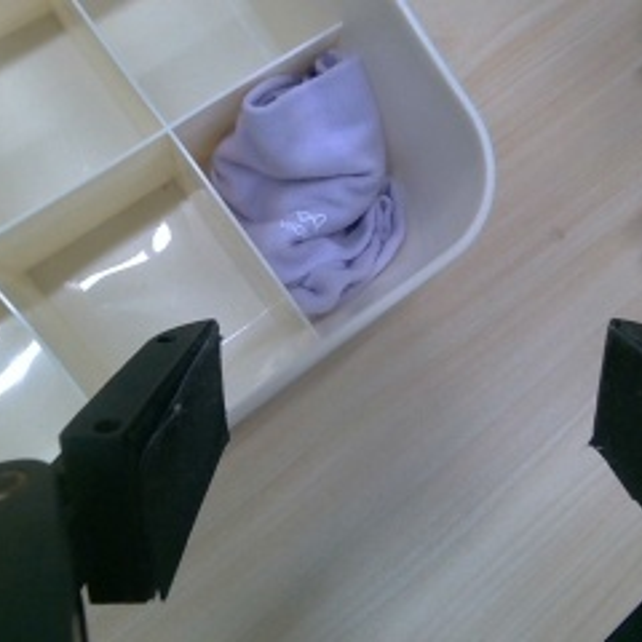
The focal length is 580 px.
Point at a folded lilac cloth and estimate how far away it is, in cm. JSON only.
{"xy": [314, 183], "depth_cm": 17.0}
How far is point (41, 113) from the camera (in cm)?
18.2
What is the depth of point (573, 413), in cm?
23.9
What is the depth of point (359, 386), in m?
0.213
